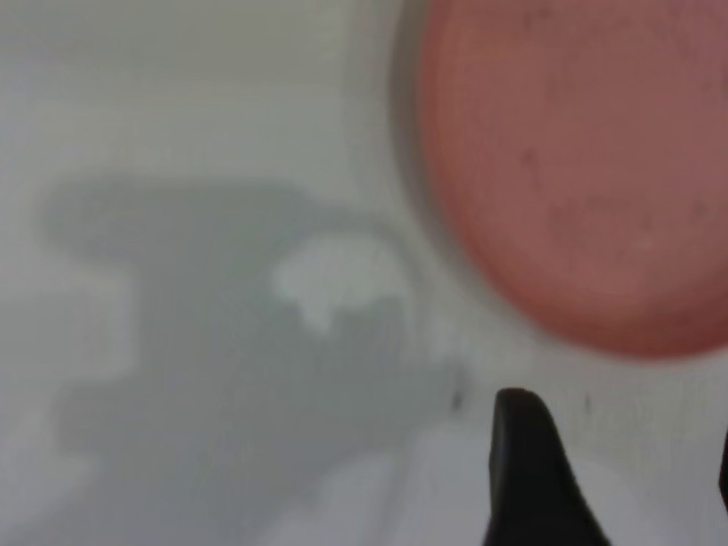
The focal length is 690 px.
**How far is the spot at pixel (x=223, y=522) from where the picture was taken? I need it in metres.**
The camera is 0.253 metres from the spot at pixel (x=223, y=522).

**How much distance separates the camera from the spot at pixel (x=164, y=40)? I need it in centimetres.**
24.3 centimetres or so.

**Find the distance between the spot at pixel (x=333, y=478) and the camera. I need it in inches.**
About 10.3 inches.

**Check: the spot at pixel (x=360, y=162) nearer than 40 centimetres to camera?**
Yep.

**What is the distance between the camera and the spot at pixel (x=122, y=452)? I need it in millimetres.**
Depth: 244 millimetres.

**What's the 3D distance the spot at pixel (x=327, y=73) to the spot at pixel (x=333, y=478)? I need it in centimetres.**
Best guess: 15.0 centimetres.

